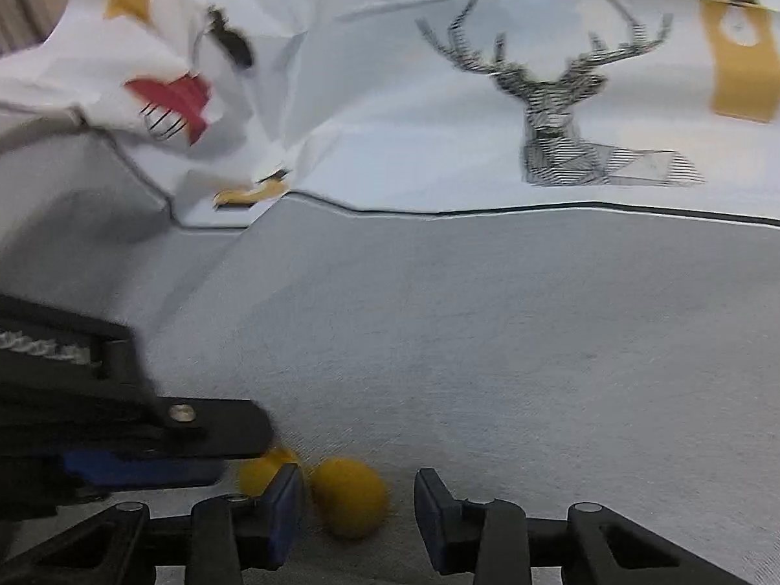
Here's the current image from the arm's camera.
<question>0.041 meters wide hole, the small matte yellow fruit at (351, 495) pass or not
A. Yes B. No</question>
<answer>A</answer>
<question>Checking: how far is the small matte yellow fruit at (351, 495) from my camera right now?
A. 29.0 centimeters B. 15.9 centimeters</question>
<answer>B</answer>
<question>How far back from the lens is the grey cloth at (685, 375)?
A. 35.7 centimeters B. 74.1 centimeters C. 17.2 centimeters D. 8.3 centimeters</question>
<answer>C</answer>
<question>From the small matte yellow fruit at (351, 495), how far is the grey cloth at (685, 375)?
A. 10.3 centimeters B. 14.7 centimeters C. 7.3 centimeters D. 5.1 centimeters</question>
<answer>B</answer>
